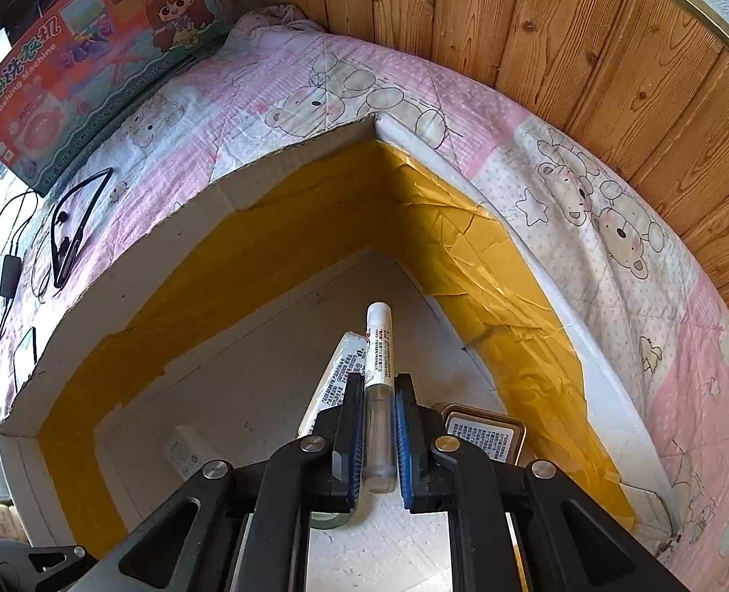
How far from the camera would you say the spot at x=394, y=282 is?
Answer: ~21.2 centimetres
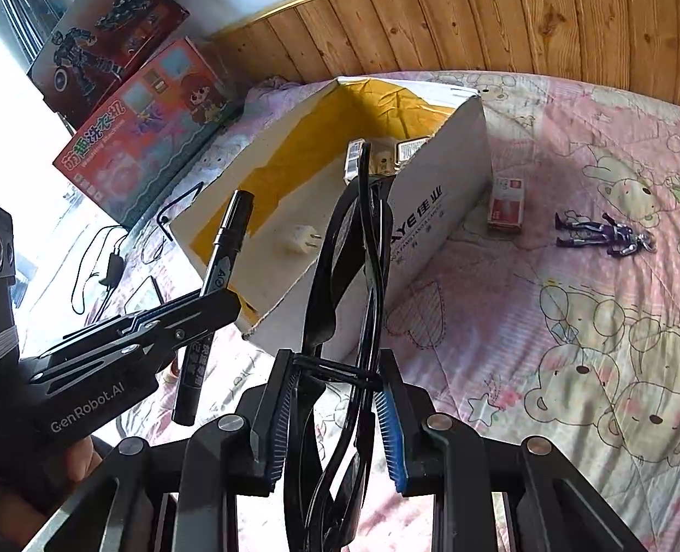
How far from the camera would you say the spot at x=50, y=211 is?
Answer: ~102.2 centimetres
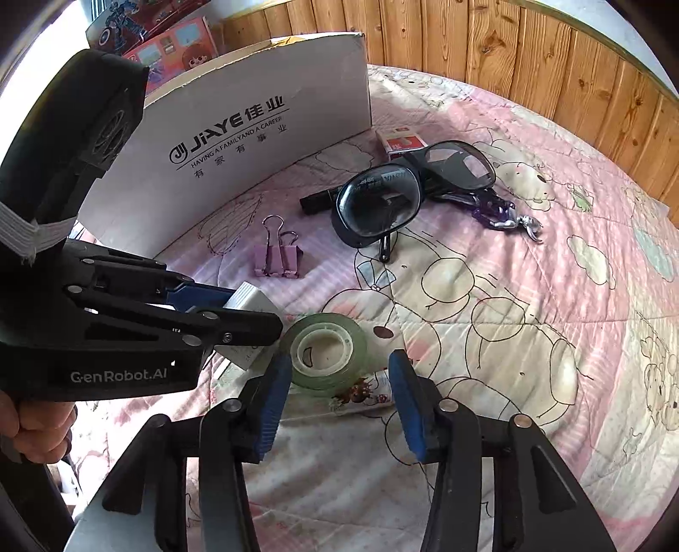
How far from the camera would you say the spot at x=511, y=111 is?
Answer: ~28.1 centimetres
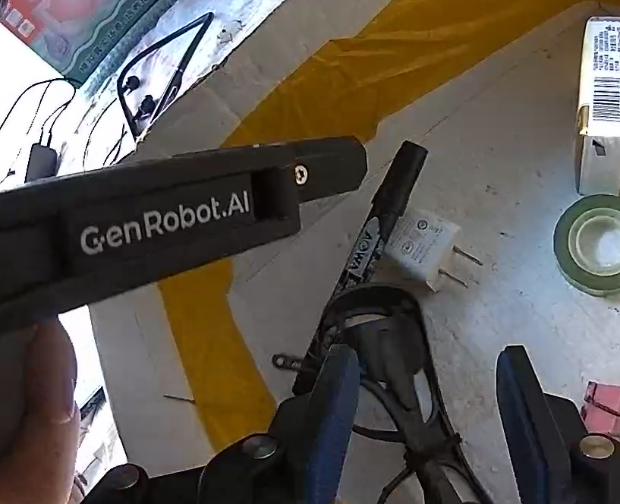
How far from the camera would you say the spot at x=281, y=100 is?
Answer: ~20.6 centimetres
